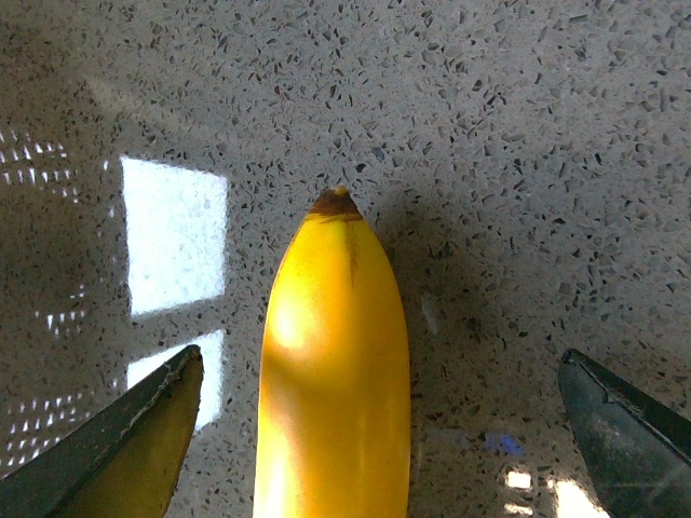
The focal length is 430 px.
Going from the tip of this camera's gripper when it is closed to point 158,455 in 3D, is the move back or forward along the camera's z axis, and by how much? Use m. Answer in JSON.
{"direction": "back", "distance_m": 0.021}

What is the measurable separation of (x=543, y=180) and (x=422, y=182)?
31mm

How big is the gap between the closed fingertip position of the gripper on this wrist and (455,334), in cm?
2.9

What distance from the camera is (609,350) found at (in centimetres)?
10.8

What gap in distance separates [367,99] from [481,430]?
3.86 inches

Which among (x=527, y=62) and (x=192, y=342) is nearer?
(x=527, y=62)

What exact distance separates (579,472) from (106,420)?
11.3cm

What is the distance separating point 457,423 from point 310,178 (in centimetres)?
8.2

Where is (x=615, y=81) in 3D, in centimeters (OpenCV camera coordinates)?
(6.7, -4.5, 10.5)

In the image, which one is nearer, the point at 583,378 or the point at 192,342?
the point at 583,378

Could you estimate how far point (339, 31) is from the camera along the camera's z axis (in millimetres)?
124

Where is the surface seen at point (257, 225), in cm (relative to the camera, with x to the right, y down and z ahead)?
(-2.8, -1.2, 13.5)

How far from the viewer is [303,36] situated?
0.127 m

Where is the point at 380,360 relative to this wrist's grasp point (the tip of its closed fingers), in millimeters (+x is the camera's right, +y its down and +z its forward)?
(0, -1, -3)

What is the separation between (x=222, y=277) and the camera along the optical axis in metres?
0.140

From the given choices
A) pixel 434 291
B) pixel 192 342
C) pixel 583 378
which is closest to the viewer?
pixel 583 378

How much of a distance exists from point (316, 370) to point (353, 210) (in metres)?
0.039

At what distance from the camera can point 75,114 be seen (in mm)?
154

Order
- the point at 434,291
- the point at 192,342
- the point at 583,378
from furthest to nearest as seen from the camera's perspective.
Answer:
the point at 192,342 > the point at 434,291 > the point at 583,378

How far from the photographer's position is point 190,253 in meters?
0.143

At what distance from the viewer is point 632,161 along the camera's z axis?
0.343 feet

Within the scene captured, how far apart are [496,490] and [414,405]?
3.2cm

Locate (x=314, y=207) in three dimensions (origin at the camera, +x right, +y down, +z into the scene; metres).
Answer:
(-0.008, -0.014, 0.107)

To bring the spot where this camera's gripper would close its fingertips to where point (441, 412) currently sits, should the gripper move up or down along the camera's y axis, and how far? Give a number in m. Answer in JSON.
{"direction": "down", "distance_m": 0.020}

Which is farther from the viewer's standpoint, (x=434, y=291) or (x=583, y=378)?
(x=434, y=291)

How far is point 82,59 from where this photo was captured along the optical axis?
15.2cm

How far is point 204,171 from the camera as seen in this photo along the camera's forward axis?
0.458 ft
